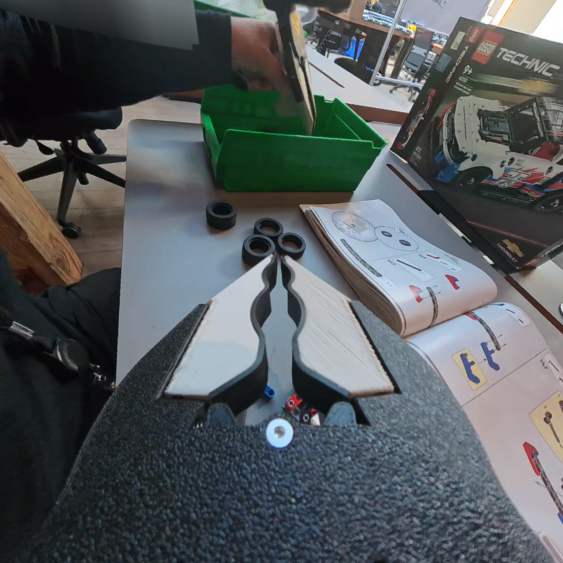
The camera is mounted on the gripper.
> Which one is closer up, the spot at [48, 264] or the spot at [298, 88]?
The spot at [298, 88].
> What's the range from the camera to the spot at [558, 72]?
0.364m from the camera.
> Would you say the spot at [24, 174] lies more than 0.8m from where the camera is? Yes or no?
yes
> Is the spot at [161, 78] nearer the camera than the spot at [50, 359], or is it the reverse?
The closer one is the spot at [50, 359].
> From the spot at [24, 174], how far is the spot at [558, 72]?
roughly 1.779m
